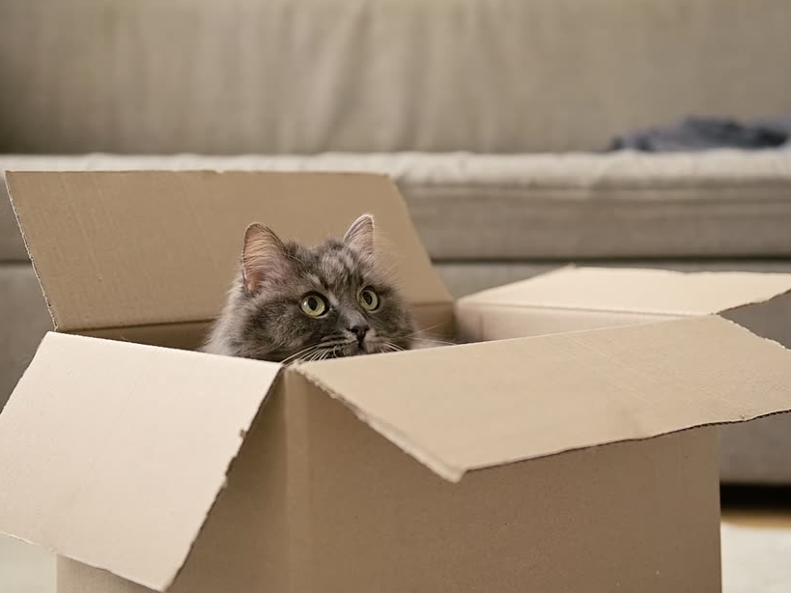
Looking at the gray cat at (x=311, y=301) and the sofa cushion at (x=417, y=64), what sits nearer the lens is the gray cat.
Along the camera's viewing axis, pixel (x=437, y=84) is 2.53m out.
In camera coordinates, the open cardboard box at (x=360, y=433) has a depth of 0.93m.
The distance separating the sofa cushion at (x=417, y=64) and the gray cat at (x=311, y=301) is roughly 1.40m.
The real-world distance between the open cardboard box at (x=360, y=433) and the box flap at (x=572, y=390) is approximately 0.13m.
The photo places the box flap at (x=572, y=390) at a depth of 0.93m.
